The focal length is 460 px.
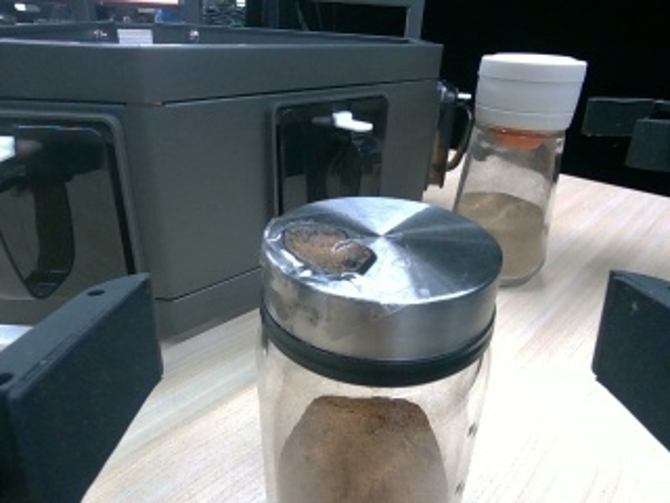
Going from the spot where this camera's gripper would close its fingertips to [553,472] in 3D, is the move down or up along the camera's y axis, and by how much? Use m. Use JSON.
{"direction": "down", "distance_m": 0.063}

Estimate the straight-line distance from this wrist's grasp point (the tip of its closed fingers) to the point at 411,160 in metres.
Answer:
0.171

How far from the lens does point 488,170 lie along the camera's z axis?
0.755 ft

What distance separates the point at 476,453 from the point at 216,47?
0.165m

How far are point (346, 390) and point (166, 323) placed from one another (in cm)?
13.1

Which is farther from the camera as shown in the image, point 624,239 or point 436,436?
point 624,239

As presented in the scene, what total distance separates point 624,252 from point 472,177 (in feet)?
0.484

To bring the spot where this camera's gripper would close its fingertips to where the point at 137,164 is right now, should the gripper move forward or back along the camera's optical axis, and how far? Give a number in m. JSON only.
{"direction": "forward", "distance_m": 0.042}

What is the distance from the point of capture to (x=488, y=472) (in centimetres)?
14.3

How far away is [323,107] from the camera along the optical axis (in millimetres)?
200

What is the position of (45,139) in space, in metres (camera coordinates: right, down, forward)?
(-0.094, -0.036, 0.147)

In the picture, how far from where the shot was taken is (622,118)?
27.1cm

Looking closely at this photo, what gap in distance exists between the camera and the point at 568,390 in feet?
0.585

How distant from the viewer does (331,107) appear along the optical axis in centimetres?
20.3

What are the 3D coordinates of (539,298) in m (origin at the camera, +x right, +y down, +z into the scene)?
(0.110, 0.025, 0.243)

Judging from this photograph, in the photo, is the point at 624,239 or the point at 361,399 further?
the point at 624,239

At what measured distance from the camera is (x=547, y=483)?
14.0 cm

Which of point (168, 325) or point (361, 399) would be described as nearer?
point (361, 399)

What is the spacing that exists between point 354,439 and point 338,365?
15 mm

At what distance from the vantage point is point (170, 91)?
152 mm

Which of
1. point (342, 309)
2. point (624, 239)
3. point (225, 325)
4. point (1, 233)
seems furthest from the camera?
point (624, 239)

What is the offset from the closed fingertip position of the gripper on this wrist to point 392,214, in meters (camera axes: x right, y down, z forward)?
(0.002, -0.016, -0.014)

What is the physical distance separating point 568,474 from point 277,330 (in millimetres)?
119

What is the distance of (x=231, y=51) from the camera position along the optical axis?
6.39 inches

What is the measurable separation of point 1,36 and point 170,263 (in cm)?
13.7

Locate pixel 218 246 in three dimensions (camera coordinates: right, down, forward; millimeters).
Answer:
(-48, -2, 189)

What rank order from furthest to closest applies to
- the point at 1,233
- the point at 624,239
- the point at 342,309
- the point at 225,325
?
the point at 624,239 > the point at 225,325 > the point at 1,233 > the point at 342,309
